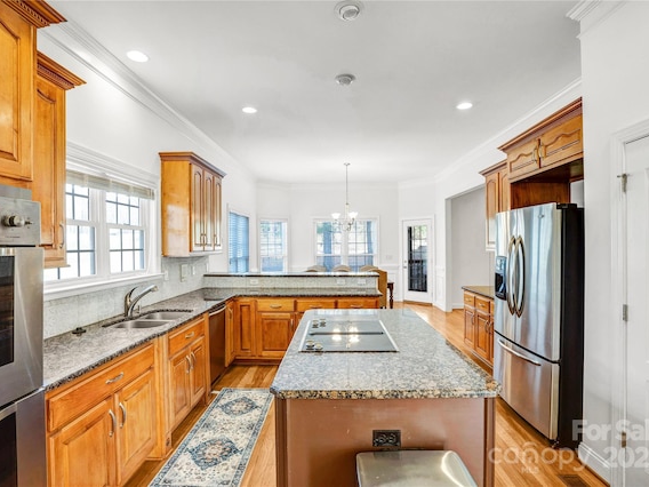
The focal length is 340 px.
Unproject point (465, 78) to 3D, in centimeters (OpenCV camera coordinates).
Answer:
(125, -146, 305)

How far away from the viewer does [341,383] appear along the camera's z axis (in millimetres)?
1375

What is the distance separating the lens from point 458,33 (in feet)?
7.84

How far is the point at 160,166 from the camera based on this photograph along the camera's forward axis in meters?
3.50

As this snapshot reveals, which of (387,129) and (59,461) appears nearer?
(59,461)

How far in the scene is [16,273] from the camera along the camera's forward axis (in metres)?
1.25

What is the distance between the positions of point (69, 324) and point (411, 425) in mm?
2201

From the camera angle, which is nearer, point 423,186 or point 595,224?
point 595,224

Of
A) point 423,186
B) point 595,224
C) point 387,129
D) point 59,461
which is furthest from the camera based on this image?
point 423,186

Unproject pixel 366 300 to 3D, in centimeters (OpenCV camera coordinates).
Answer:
(48, 66, 400)

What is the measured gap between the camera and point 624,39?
6.42 ft

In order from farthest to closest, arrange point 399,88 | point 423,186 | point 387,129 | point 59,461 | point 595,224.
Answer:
point 423,186
point 387,129
point 399,88
point 595,224
point 59,461

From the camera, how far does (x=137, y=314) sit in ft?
9.22

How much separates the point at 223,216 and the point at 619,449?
5122 millimetres

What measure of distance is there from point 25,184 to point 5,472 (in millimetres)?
1095

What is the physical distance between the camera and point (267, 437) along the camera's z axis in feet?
8.47

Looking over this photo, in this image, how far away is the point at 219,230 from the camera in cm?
444

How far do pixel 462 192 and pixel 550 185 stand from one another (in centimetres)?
286

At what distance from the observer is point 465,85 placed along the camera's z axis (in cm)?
320

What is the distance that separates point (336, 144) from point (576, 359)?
387cm

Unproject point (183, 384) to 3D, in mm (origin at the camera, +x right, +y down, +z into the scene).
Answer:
(-1086, 1086, 2652)

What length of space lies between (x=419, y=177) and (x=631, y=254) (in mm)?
5987

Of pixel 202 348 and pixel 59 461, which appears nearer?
pixel 59 461
